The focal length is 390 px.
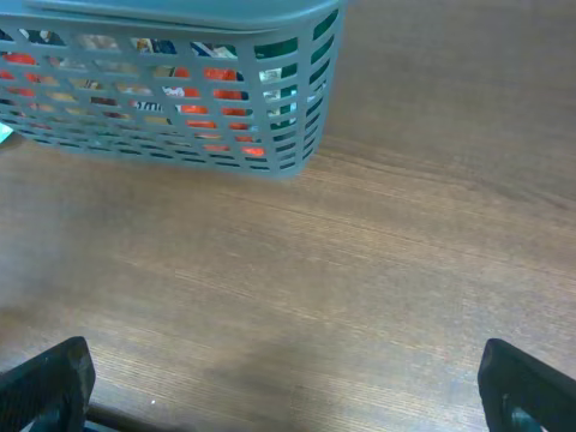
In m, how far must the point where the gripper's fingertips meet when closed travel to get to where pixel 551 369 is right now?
0.06

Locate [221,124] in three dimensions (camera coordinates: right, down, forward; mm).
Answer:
(-53, -73, 311)

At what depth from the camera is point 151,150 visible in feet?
1.33

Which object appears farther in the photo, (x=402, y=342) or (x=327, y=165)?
(x=327, y=165)

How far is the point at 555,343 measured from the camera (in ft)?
1.21

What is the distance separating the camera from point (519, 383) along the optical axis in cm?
7.9

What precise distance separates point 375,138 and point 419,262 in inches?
6.00

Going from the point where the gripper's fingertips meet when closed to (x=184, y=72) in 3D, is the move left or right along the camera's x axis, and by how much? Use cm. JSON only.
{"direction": "left", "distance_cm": 6.9}

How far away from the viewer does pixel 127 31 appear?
0.671 ft

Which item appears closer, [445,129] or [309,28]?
[309,28]

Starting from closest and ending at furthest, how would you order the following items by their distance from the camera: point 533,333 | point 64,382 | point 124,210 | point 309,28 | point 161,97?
point 64,382 < point 309,28 < point 161,97 < point 533,333 < point 124,210

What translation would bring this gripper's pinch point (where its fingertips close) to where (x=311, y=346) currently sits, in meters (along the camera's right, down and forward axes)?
(0.024, 0.095, 0.292)

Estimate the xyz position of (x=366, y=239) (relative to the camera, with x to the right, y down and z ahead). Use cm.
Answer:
(8.4, 2.5, 41.8)

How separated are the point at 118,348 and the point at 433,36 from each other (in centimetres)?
52.7

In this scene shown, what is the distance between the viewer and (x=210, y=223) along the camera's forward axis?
0.44 meters

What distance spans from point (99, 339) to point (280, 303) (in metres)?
0.19

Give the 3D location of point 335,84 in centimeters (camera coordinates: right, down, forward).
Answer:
(6.0, -16.5, 48.7)

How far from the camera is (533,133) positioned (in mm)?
444

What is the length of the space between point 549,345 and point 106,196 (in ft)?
1.63

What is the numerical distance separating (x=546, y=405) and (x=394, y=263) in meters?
0.34

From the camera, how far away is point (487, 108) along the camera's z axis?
0.46 metres

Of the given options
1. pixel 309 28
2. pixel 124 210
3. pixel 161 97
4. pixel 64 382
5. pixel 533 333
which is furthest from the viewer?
pixel 124 210

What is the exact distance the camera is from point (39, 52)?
248mm

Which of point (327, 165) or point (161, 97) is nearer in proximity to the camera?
point (161, 97)

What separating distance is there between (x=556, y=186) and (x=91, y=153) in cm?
52.0

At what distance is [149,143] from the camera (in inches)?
14.93

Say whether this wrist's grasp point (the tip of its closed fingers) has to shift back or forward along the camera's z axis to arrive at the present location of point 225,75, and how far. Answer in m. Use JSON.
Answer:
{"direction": "forward", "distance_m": 0.158}
